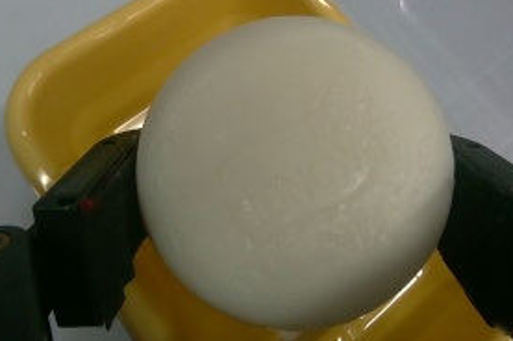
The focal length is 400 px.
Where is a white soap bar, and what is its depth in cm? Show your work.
Location: (295, 160)
Endpoints: (185, 63), (405, 283)
Span in the image = sqrt((405 - 185)^2 + (283 - 63)^2) = 311 px
Actual span: about 5.9 cm
Distance from the camera = focal length * actual span / span in the image = 400 * 5.9 / 311 = 7.6 cm
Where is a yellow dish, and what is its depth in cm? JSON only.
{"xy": [86, 89], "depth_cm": 11.3}
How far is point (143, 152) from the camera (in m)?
0.079
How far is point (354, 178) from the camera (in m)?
0.071
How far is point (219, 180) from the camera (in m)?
0.073
